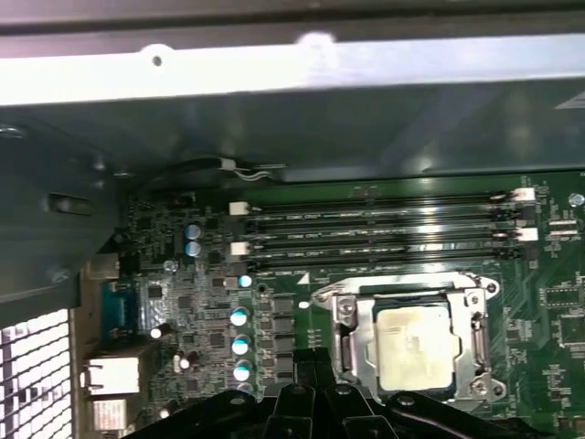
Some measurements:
[INFO] sensor-to-green motherboard near (x=183, y=273) distance: 19.9 cm.
[INFO] camera range to the spot at (x=473, y=275): 19.8 cm.
[INFO] distance camera to the spot at (x=339, y=294): 19.7 cm.
